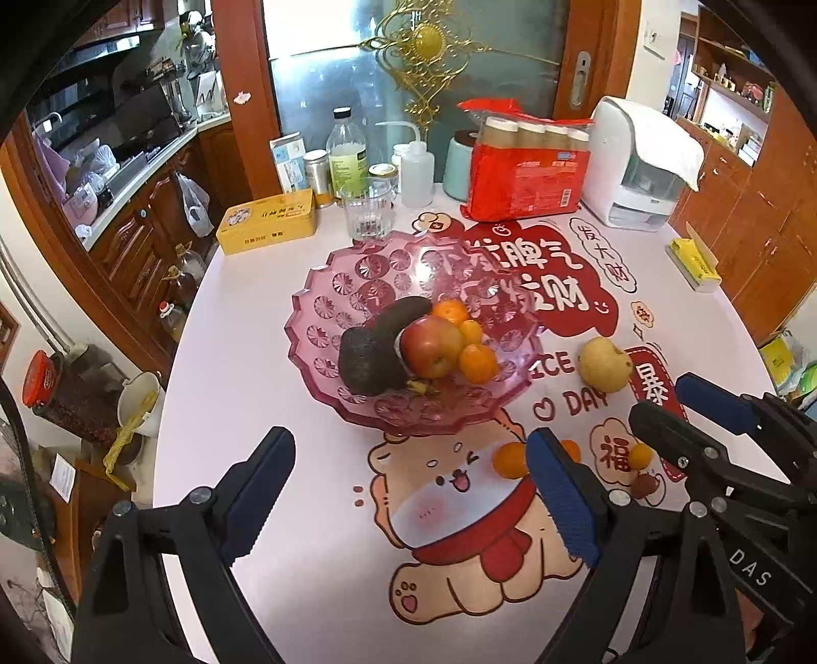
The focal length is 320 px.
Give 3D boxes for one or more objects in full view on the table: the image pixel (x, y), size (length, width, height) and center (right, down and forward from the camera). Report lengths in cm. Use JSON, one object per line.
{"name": "yellow pear", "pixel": [602, 366], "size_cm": [6.9, 4.4, 5.7], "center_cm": [23.5, 4.6, 33.2]}

